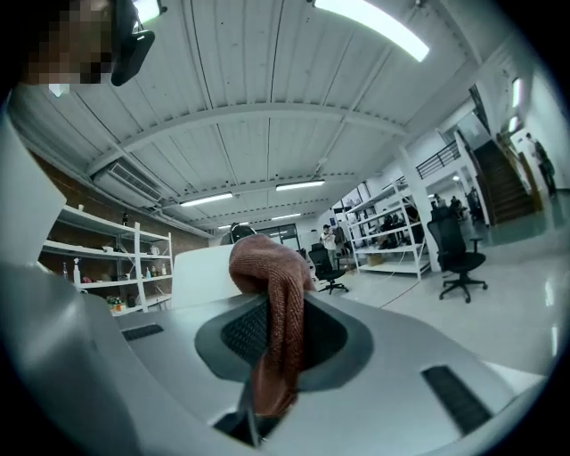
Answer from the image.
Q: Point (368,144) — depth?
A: Approximately 2.443 m
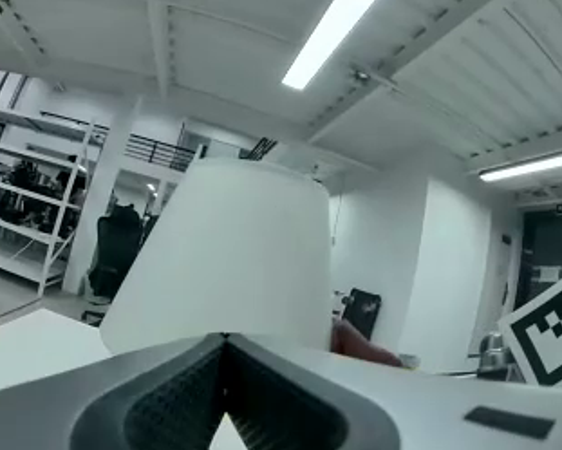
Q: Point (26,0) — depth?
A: Approximately 1.475 m
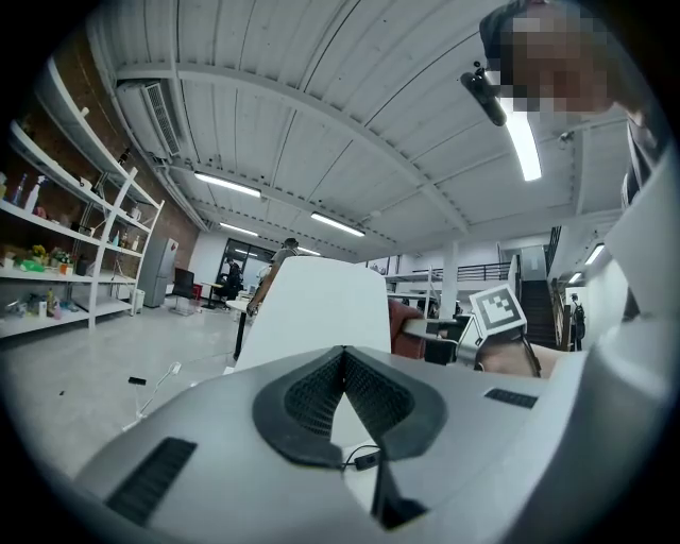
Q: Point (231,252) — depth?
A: Approximately 4.542 m
